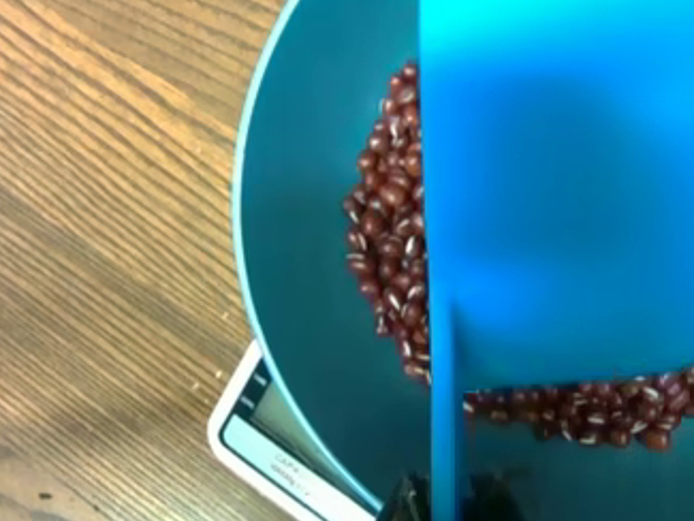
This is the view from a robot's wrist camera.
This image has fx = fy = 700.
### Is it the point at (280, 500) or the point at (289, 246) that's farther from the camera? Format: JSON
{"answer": "point at (280, 500)"}

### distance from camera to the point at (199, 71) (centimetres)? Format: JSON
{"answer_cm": 28.1}

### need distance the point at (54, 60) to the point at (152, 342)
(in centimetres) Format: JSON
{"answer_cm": 12.0}

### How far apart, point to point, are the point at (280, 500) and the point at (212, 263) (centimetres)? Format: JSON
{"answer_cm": 9.3}

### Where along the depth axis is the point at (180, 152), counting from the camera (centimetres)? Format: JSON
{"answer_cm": 28.4}

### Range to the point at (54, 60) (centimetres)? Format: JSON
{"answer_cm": 30.1}

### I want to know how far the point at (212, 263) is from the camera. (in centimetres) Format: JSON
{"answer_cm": 28.1}

